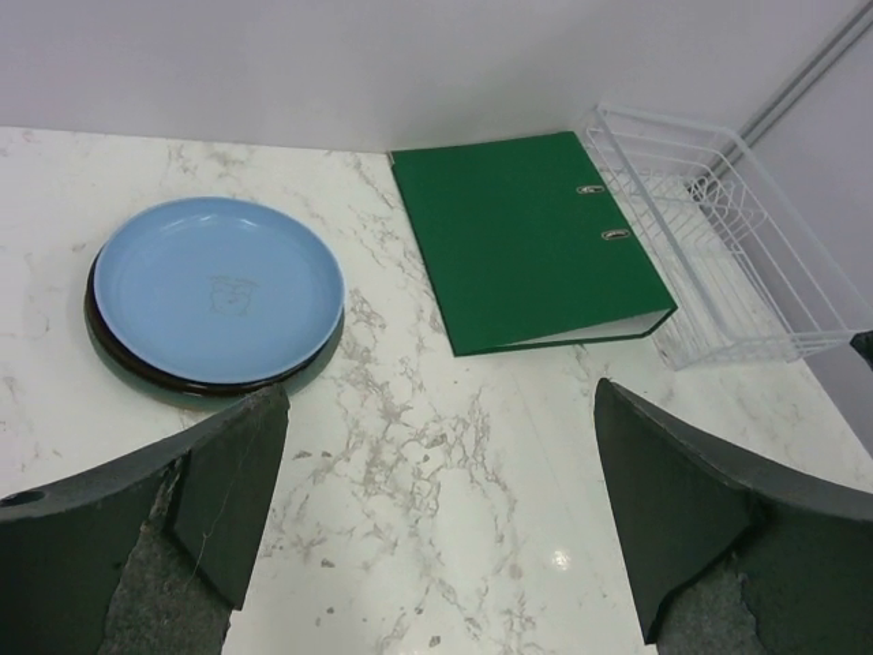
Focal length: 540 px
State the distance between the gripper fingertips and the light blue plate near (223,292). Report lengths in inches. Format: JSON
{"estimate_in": 14.9}

